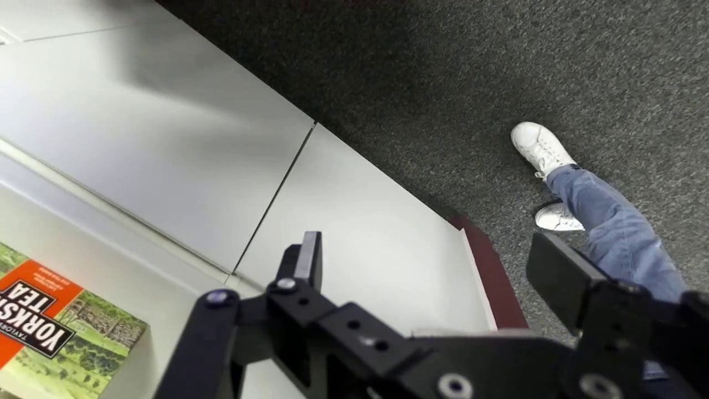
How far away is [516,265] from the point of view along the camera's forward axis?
1600mm

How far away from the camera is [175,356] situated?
0.292ft

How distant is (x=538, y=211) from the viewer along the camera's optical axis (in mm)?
1465

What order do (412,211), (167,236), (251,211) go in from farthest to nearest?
(412,211) → (251,211) → (167,236)

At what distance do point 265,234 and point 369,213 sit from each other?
1.258 feet

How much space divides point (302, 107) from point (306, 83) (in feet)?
0.261

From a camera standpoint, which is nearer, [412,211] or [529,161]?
[412,211]

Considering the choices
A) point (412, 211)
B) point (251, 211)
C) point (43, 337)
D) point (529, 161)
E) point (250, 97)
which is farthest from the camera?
point (529, 161)

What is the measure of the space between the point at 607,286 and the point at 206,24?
4.281 feet

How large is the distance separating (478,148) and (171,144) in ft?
3.309

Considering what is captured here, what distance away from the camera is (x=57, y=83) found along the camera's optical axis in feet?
1.962

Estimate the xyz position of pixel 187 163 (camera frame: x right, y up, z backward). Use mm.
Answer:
(-273, 64, -664)

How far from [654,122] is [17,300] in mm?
1613

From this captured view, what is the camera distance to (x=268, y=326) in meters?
0.112

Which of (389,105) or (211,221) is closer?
(211,221)

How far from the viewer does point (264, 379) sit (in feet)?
1.808

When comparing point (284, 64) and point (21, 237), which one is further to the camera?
point (284, 64)

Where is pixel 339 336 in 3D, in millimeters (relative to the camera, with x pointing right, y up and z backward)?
(-3, -29, -88)

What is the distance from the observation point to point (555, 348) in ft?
0.312

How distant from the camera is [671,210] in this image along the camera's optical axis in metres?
1.445

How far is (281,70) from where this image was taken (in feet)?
4.139

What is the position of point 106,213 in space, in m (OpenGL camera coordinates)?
(-0.300, -0.013, -0.491)

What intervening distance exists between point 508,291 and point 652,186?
670 millimetres
